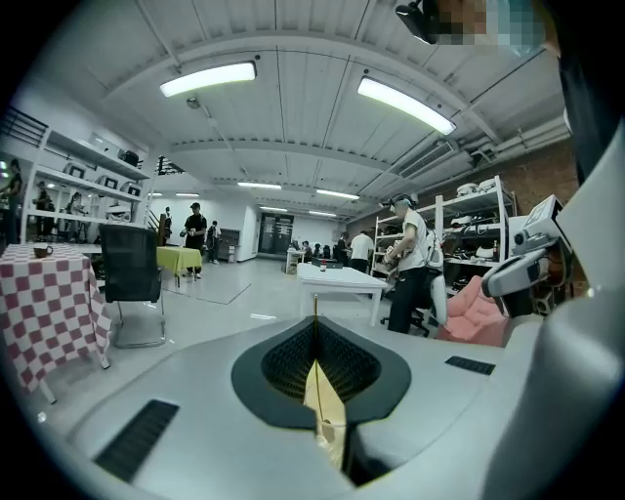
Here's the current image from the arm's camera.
Q: Distance of pixel (241, 203) from the lens? Tell me briefly.
A: Roughly 4.80 meters.
Q: Camera-wise, pixel (372, 222) or pixel (359, 134), which is closer? Tell me briefly.
A: pixel (359, 134)
Q: Which is more close to camera, pixel (270, 154) or pixel (204, 190)? Answer in a sentence.
A: Pixel (270, 154) is closer.
Q: Camera-to-pixel (241, 124) range? Tell me briefly.
A: 2.00 meters or so.
Q: distance pixel (204, 190) and pixel (241, 124)
Tell me briefly.
A: approx 3.77 meters
Q: Camera-to-pixel (235, 131) range? Tell me briefly.
A: Maybe 2.17 meters.
